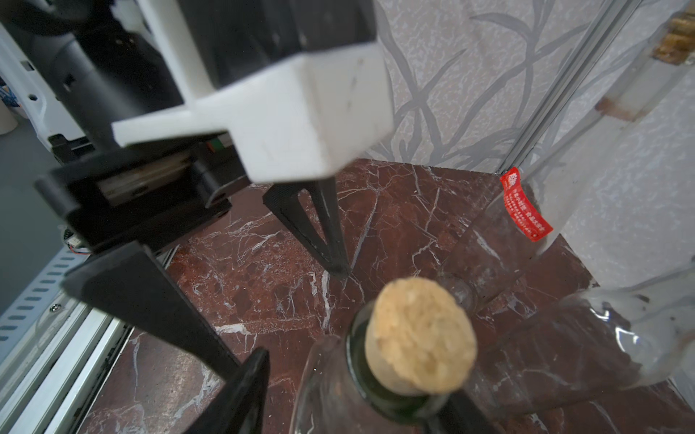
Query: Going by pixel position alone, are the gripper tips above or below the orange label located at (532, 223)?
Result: Below.
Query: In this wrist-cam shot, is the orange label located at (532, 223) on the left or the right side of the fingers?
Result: Right.
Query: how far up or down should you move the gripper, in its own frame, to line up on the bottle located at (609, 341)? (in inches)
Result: Down 1.6 in.
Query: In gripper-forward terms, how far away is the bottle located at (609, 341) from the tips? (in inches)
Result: 1.6 in.
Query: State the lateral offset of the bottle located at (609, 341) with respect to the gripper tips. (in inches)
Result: Right 6.4 in.
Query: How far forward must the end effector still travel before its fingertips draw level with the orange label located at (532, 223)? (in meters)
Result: 0.143 m.
